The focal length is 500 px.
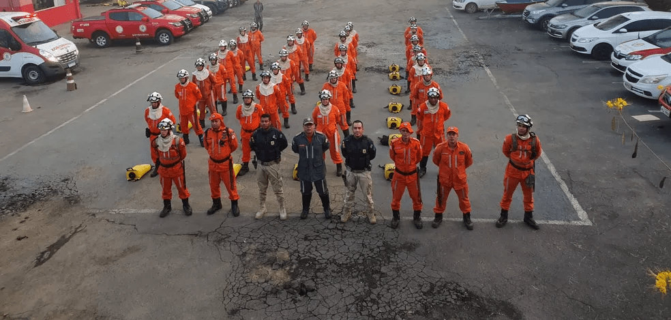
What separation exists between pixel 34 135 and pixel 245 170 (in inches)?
248

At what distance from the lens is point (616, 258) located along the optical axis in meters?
7.02

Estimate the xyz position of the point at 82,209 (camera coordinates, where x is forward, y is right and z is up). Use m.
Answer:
(8.97, -4.49, -0.87)

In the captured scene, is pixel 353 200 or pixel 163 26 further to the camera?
pixel 163 26

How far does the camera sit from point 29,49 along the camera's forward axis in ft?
56.1

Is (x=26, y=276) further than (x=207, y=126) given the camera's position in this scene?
No

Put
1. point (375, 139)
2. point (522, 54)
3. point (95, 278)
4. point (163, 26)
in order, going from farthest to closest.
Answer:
point (163, 26) > point (522, 54) > point (375, 139) > point (95, 278)

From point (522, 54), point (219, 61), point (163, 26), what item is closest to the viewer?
point (219, 61)

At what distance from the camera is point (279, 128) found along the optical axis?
37.1 feet

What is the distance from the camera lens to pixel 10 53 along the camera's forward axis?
1708 cm

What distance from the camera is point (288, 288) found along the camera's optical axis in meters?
6.62

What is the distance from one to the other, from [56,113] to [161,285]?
9.75 metres

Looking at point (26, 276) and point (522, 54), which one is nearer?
point (26, 276)

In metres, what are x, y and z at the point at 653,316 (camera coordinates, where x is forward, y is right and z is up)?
(5.96, 3.76, -1.85)

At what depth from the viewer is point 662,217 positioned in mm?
8016

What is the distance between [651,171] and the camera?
31.4ft

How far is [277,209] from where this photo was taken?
8688mm

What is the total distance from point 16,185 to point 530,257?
9489 millimetres

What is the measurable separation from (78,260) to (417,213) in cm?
514

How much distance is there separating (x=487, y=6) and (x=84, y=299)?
84.5 ft

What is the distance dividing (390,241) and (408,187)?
868 millimetres

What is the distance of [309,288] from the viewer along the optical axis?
6602 millimetres

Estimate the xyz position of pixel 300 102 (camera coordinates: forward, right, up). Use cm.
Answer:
(1462, -102, 168)
